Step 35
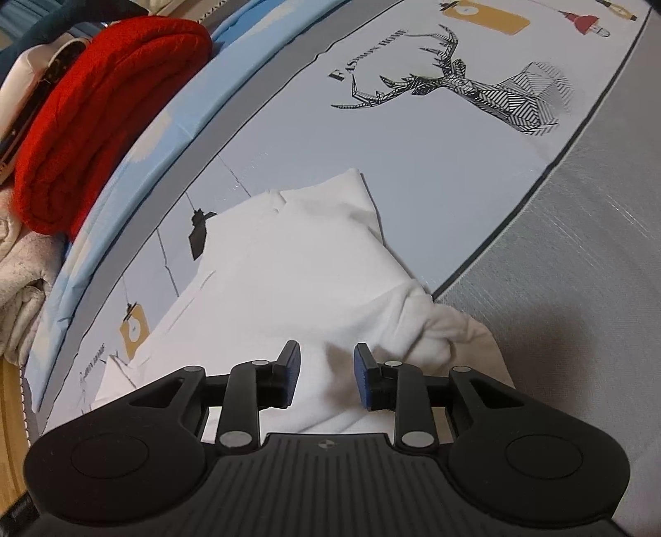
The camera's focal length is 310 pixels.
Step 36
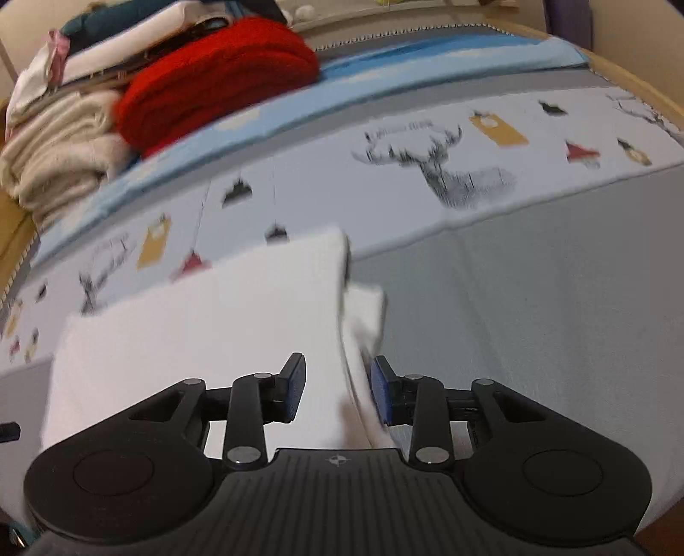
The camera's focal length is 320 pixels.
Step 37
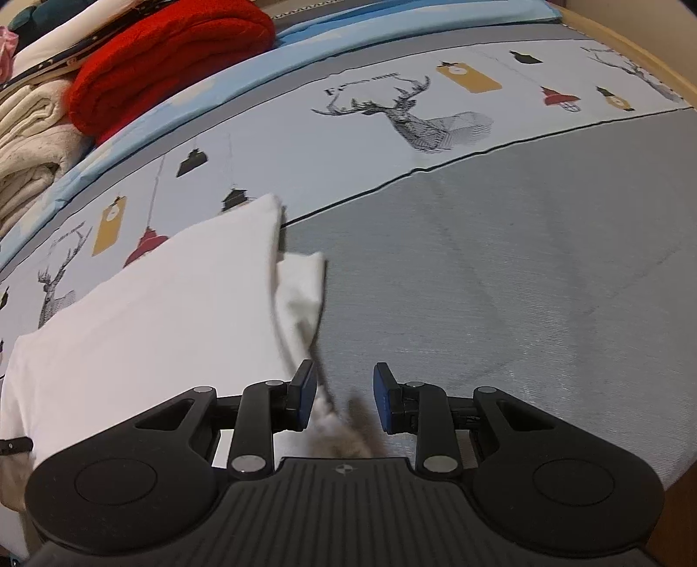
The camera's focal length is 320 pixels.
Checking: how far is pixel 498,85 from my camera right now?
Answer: 14.7 inches.
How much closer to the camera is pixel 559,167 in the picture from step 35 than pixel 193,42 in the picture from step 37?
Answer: 13.9 inches.
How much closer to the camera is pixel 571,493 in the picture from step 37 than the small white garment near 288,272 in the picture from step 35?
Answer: 7.9 inches.
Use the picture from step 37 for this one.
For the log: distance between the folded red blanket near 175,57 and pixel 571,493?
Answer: 35.2 inches.
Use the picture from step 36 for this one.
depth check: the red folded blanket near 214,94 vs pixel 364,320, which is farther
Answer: The red folded blanket near 214,94.
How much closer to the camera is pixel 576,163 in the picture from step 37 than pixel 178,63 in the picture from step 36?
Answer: 11.9 inches.
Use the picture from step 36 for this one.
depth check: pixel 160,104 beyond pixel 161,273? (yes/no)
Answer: Yes.
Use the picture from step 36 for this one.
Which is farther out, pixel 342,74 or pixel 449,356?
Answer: Pixel 342,74.
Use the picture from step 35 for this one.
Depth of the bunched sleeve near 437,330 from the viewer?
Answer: 6.1 inches.
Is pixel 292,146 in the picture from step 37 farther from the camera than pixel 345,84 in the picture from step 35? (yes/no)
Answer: Yes.
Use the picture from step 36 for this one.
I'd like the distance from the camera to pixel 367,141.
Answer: 19.2 inches.
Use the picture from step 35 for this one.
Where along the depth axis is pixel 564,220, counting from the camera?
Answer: 6.6 inches.
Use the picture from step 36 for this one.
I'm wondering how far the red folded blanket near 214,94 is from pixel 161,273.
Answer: 21.2 inches.
